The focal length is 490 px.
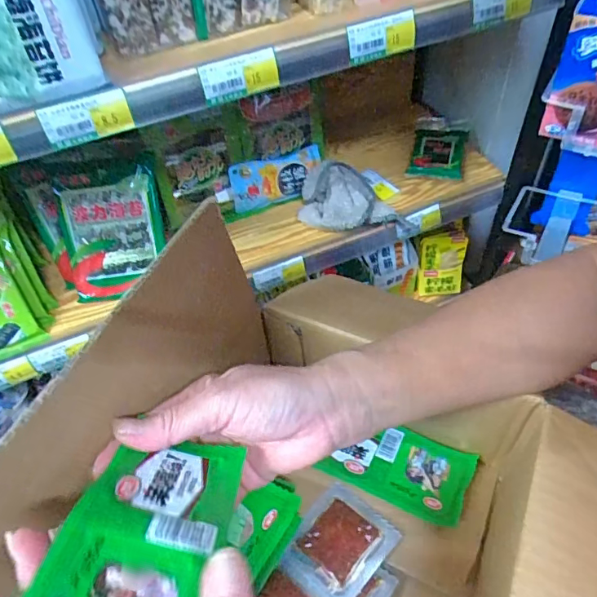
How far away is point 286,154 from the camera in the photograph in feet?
2.470

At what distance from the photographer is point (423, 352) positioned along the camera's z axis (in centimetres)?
30.1

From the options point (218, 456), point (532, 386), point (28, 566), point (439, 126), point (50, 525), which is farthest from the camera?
point (439, 126)

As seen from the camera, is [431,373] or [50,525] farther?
[431,373]

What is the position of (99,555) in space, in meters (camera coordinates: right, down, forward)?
(-0.082, 0.106, 0.203)

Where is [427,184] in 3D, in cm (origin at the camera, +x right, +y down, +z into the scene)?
(20.4, -18.0, 77.8)

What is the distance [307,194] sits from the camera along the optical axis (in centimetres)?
76.0

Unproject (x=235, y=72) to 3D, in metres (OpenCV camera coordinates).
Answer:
(-0.062, -0.222, 0.485)

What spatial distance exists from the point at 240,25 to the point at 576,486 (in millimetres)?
508

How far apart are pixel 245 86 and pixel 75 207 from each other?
0.311 metres

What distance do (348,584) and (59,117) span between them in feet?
1.525

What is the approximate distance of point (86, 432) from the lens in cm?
25.7

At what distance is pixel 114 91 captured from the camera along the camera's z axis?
1.511ft

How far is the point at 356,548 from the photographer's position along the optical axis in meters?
0.365

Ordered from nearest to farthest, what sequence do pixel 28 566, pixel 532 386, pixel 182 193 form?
pixel 28 566
pixel 532 386
pixel 182 193

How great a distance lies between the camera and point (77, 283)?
27.15 inches

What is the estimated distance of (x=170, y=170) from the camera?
2.327 feet

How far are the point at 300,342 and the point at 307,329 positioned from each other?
0.017m

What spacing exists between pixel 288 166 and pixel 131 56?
30.0 centimetres

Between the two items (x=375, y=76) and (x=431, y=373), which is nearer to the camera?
(x=431, y=373)

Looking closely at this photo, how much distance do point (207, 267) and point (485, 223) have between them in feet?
2.148

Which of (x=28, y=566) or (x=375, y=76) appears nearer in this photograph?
(x=28, y=566)

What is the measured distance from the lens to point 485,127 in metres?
0.771
